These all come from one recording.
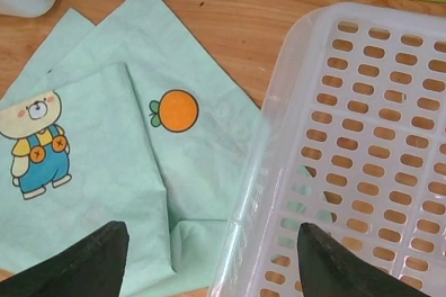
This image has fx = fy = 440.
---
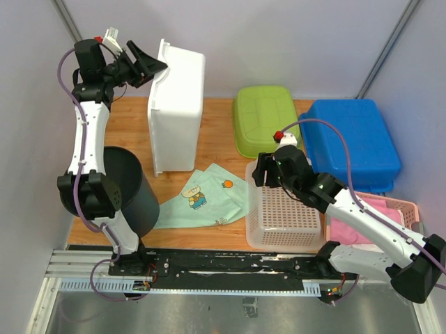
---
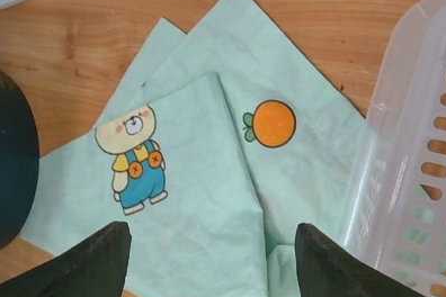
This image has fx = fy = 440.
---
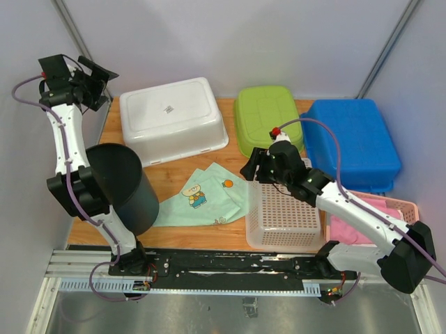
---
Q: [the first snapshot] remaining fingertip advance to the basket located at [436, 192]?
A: 4.8cm along the approach axis.
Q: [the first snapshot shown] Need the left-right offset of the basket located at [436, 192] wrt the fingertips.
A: I'd say 10.5cm to the right.
